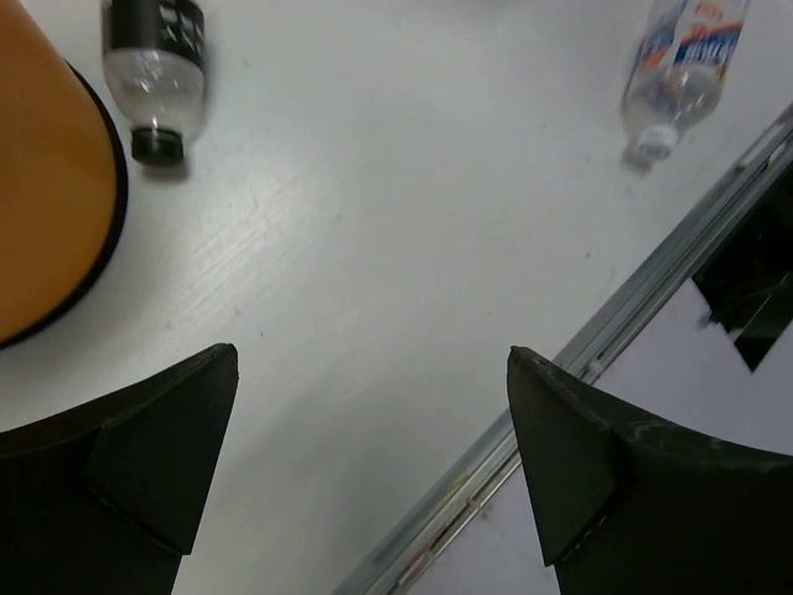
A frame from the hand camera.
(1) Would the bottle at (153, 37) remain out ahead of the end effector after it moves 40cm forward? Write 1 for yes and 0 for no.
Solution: 0
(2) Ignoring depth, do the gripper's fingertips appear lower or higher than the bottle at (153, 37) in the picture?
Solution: The gripper's fingertips are lower in the picture.
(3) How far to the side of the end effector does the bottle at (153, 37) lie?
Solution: My estimate is 14cm left.
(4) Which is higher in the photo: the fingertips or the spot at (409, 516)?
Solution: In the photo, the fingertips appear higher than the spot at (409, 516).
